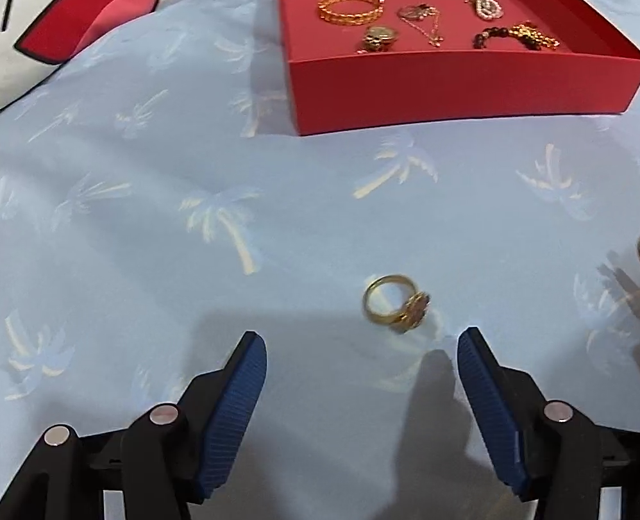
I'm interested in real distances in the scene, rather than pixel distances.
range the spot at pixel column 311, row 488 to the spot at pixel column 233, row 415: 41mm
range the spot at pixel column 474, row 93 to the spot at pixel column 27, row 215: 272mm
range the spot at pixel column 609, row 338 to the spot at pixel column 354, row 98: 167mm
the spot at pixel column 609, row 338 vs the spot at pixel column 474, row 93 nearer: the spot at pixel column 609, row 338
